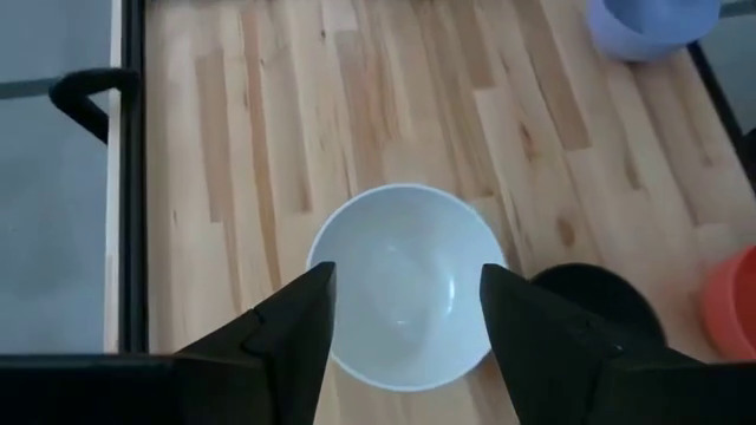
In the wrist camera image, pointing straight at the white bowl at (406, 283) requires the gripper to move down.
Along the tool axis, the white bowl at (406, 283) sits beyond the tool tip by 22 cm.
